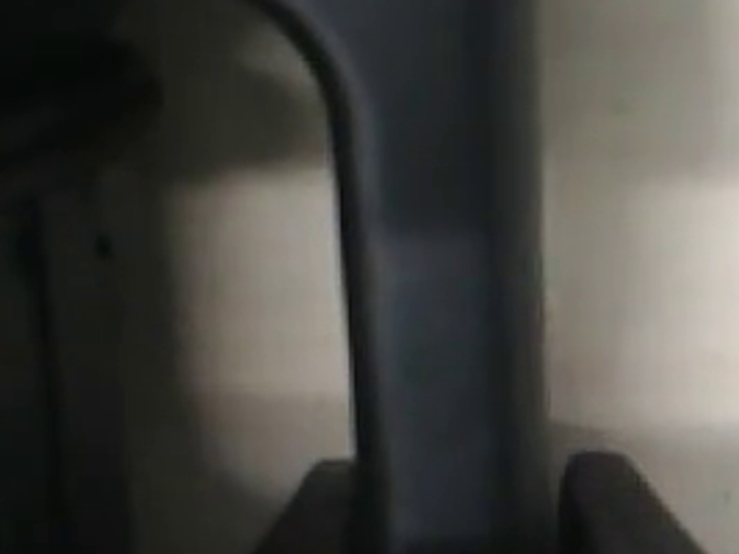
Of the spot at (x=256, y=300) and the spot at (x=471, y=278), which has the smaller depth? the spot at (x=471, y=278)
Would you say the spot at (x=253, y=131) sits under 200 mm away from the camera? yep
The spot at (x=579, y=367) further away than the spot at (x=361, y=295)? yep
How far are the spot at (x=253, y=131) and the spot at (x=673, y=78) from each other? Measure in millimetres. about 42 mm
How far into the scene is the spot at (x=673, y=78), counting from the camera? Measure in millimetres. about 117 mm
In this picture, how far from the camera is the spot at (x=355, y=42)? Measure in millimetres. about 87 mm
